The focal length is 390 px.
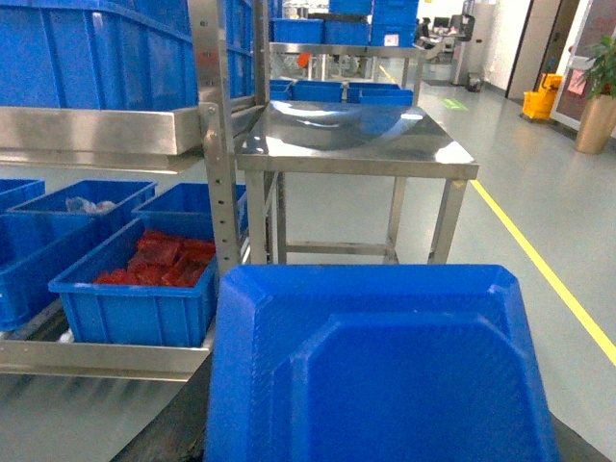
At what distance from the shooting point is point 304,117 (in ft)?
3.97

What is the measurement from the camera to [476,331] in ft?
0.22

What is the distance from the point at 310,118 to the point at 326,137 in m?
0.20

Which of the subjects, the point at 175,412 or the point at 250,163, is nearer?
the point at 175,412

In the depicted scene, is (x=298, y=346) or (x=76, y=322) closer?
(x=298, y=346)

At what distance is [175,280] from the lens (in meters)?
1.10

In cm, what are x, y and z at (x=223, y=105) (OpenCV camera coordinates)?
(-18.2, -26.3, 75.5)

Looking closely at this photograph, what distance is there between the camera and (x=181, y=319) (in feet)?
3.02

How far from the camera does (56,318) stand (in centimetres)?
104.5

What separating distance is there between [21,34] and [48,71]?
0.187 feet

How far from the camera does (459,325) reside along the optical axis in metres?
0.07

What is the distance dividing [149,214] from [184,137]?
71.2 centimetres

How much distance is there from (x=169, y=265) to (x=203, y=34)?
696 millimetres

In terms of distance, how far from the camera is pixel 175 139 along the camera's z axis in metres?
0.65

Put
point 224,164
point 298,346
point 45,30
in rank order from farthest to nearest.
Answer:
1. point 224,164
2. point 45,30
3. point 298,346

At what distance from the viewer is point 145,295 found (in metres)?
0.88

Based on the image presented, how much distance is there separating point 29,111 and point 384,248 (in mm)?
1334

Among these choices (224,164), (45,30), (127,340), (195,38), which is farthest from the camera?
(127,340)

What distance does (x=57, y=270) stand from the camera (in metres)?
1.11

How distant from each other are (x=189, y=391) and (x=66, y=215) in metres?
1.46

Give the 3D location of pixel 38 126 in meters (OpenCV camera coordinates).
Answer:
(-0.461, -0.189, 0.640)

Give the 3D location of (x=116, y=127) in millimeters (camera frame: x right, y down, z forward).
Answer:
(-332, -188, 641)
